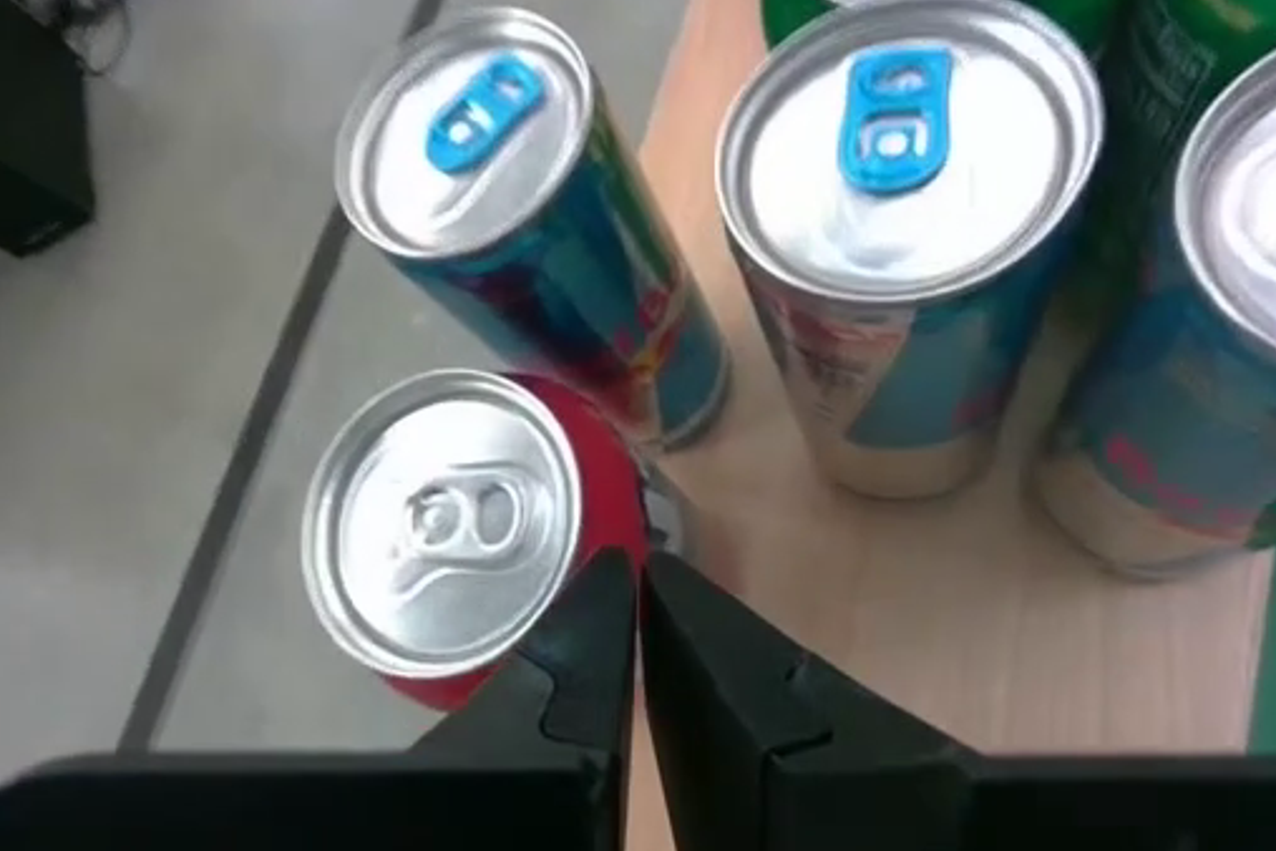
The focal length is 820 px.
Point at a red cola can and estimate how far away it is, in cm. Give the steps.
Pixel: (484, 482)
Edges: (321, 617), (605, 422)
Size in the image = √((605 - 321)² + (617 - 422)²) = 345 px
Physical size ≈ 5.7 cm
Distance from the camera = focal length · physical size / size in the image = 820 · 5.7 / 345 = 13.5 cm
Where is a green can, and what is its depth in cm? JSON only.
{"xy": [1204, 26], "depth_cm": 13.2}
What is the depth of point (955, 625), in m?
0.21
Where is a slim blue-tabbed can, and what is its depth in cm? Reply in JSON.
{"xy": [489, 182], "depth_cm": 13.7}
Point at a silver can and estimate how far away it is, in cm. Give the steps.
Pixel: (909, 147)
Edges: (718, 174), (1050, 285)
Size in the image = √((1050 - 718)² + (285 - 174)²) = 350 px
Physical size ≈ 4.9 cm
Distance from the camera = focal length · physical size / size in the image = 820 · 4.9 / 350 = 11.5 cm
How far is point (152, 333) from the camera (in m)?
1.80
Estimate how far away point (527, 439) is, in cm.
13.1
